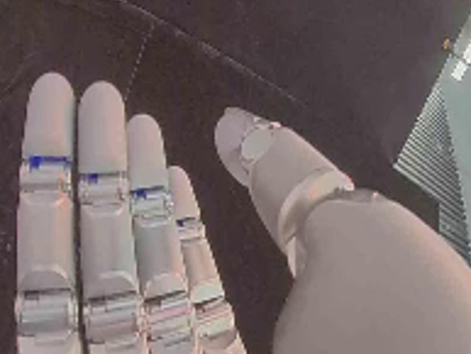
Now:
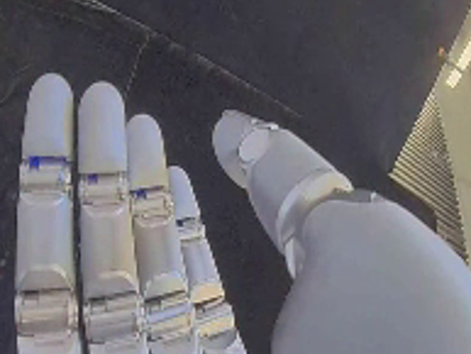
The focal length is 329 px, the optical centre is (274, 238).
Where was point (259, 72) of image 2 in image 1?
[265, 61]
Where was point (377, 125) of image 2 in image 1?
[381, 116]
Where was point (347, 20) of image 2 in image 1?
[353, 11]
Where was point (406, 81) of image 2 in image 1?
[411, 73]
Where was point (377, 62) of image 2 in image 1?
[382, 53]
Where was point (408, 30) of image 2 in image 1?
[414, 22]
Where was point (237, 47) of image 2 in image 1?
[243, 36]
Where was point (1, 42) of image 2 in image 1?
[6, 30]
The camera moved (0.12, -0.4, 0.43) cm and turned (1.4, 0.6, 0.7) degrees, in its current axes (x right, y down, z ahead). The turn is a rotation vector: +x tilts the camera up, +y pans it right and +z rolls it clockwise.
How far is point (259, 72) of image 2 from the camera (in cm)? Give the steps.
Match in image 1: (265, 61)
Lens distortion: too large to triangulate
Estimated depth ≈ 94.2 cm
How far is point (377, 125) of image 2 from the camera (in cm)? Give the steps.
Match in image 1: (381, 116)
Lens distortion: too large to triangulate
Estimated depth ≈ 109.7 cm
